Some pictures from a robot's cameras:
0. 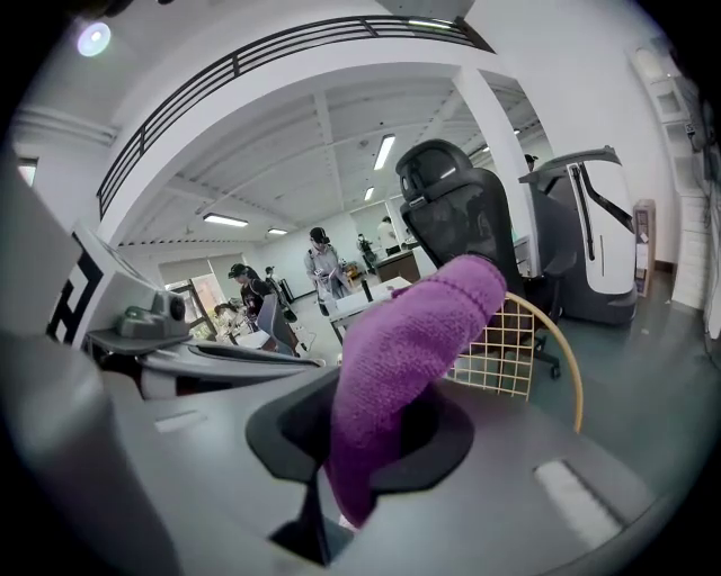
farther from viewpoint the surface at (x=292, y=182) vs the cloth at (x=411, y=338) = the surface at (x=292, y=182)
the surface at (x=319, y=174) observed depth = 299.5 cm
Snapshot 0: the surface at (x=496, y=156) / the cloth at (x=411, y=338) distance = 208.0 cm
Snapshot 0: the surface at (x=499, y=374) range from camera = 29.9 cm
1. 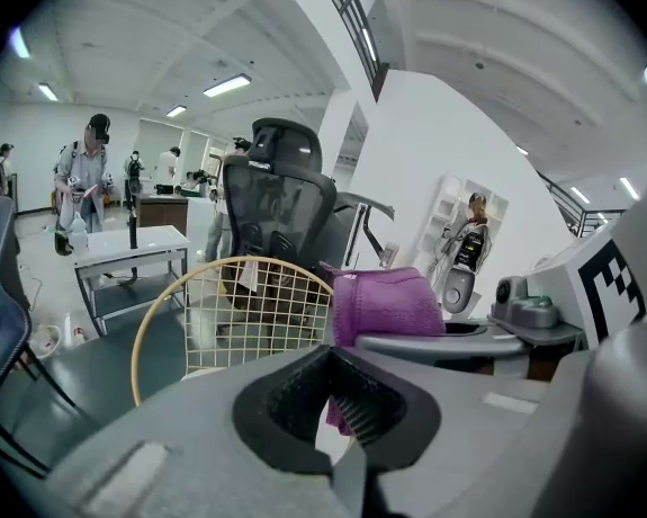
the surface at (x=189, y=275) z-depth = 32.0 cm
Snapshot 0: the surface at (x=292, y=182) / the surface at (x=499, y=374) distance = 380.3 cm
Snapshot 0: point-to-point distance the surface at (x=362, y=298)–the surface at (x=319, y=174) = 297.9 cm
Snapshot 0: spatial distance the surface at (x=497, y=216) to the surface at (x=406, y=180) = 31.0 cm
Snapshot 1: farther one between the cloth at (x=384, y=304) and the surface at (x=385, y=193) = the surface at (x=385, y=193)
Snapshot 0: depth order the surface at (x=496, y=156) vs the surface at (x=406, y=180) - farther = the surface at (x=496, y=156)
